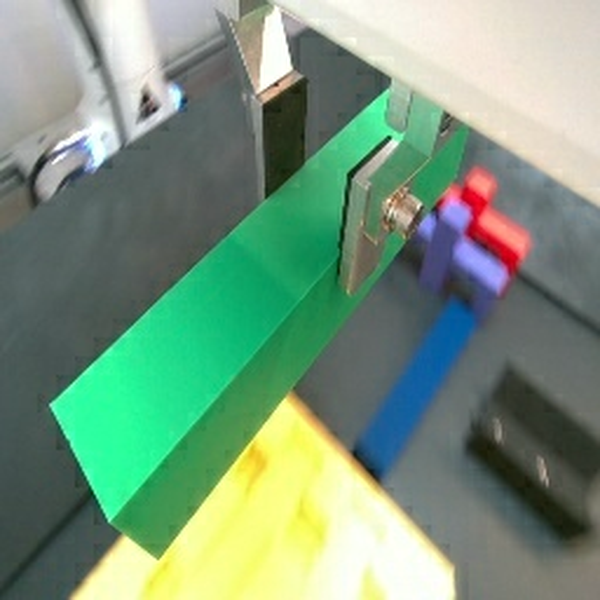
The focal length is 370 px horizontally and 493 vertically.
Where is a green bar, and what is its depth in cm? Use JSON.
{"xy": [155, 423], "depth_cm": 11.6}
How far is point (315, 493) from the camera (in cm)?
33.6
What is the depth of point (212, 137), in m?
0.451
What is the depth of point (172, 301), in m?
0.137
